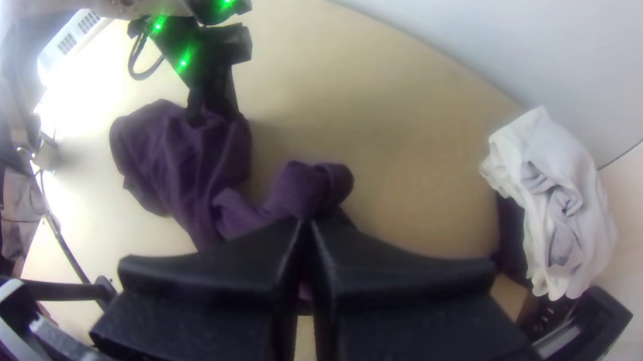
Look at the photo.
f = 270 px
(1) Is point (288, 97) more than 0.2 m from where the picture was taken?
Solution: yes
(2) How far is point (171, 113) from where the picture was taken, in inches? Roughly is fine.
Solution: approximately 14 in
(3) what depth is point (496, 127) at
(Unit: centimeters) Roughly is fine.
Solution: approximately 42 cm
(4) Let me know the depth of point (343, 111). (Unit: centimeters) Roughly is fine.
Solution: approximately 42 cm
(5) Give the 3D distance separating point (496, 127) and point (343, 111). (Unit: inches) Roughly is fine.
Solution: approximately 12 in
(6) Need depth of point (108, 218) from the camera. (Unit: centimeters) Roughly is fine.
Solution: approximately 34 cm
